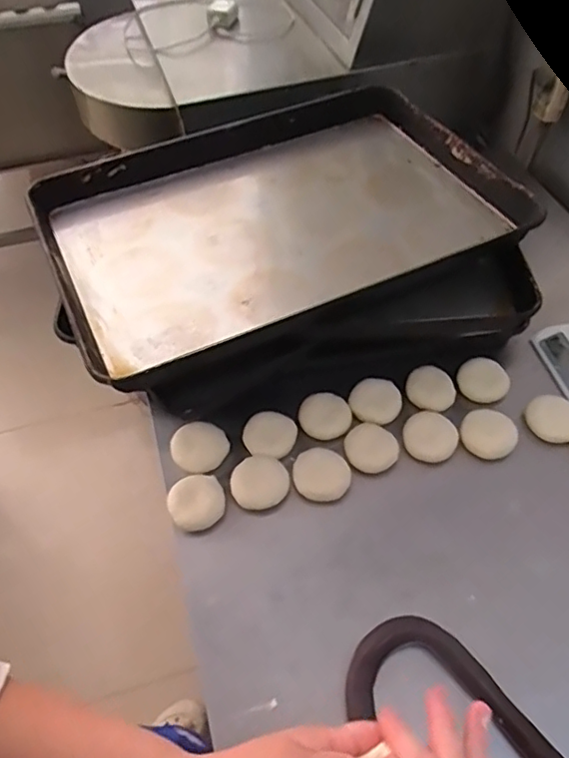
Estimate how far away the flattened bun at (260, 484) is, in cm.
69.2
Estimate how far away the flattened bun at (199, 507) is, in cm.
67.7
